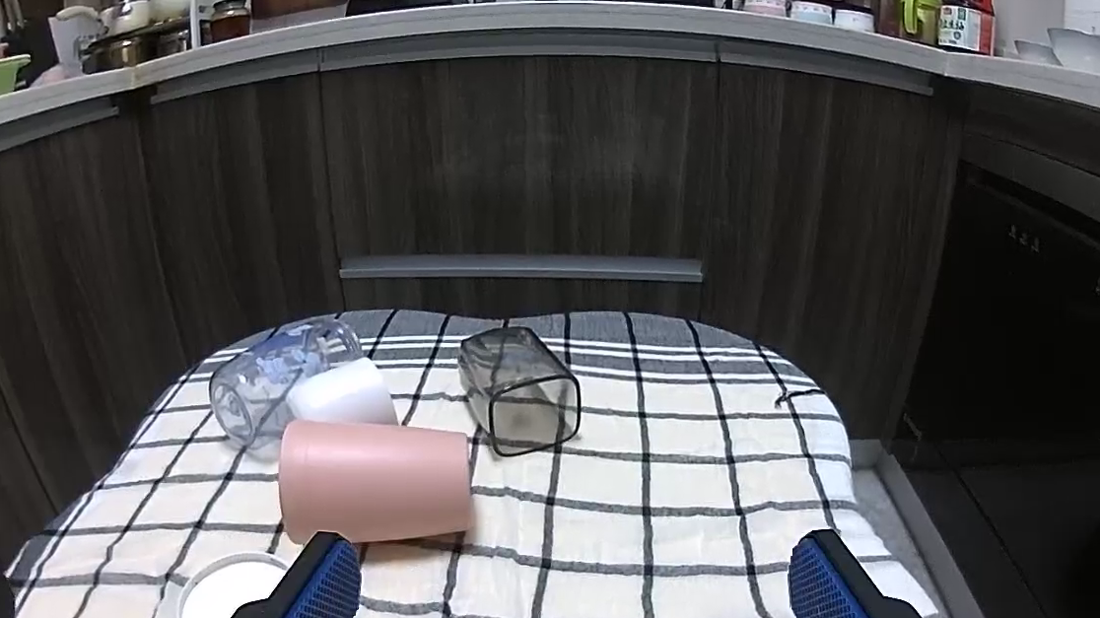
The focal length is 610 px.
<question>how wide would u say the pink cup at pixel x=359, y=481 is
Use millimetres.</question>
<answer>66 mm</answer>
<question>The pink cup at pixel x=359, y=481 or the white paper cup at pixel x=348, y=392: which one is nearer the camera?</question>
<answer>The pink cup</answer>
